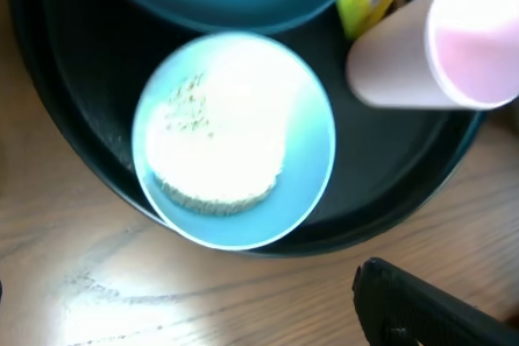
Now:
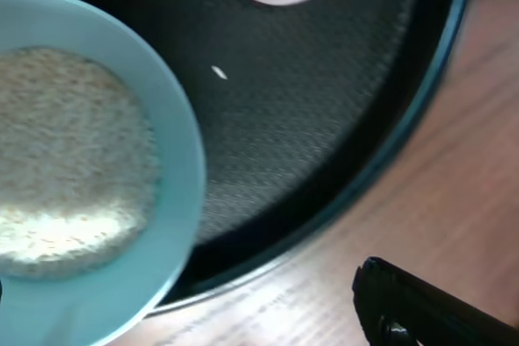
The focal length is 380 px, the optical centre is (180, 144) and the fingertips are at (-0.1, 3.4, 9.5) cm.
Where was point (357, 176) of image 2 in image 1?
[384, 217]
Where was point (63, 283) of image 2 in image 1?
[205, 216]
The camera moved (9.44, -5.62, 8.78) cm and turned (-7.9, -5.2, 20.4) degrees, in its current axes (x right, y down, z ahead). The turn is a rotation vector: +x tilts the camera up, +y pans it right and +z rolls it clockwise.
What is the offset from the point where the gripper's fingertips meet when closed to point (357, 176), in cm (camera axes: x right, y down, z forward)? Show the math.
In image 1: (384, 217)
Lens distortion: small
Corrected for the turn = (384, 217) rotated by (7.9, 5.2, -20.4) degrees = (434, 82)
Parallax in y = 82 − 176 = -94 px
Pixels from centre = 82 − 144 = -62 px
Depth = (focal length × move down − pixels from centre × move ahead) / parallax = (380 × (-5.62) − (-62) × 8.78) / (-94) = (-2135.6 − (-544.36)) / (-94) = -1591.24 / (-94) = 16.9 cm
Right of the camera = (x − centre x) × depth / focal length = (357 − 180) × 16.9 / 380 = 7.9 cm
Down from the camera = (y − centre y) × depth / focal length = (176 − 144) × 16.9 / 380 = 1.4 cm
From the fingertips = (right, down, depth) − fingertips = (7.9, 1.4, 16.9) − (-0.1, 3.4, 9.5) = (8.0, -2.0, 7.4) cm
Between the fingers? no
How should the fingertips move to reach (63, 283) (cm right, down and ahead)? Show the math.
In image 1: (205, 216)
Lens distortion: small
Corrected for the turn = (205, 216) rotated by (7.9, 5.2, -20.4) degrees = (253, 145)
Parallax in x = 253 − 63 = 190 px
Pixels from centre = 253 − 180 = 73 px
Depth = (focal length × move right − pixels from centre × move ahead) / parallax = (380 × 9.44 − 73 × 8.78) / 190 = (3587.2 − 640.94) / 190 = 2946.26 / 190 = 15.5 cm
Right of the camera = (x − centre x) × depth / focal length = (63 − 180) × 15.5 / 380 = -4.8 cm
Down from the camera = (y − centre y) × depth / focal length = (283 − 144) × 15.5 / 380 = 5.7 cm
From the fingertips = (right, down, depth) − fingertips = (-4.8, 5.7, 15.5) − (-0.1, 3.4, 9.5) = (-4.7, 2.3, 6.0) cm
Between the fingers? no
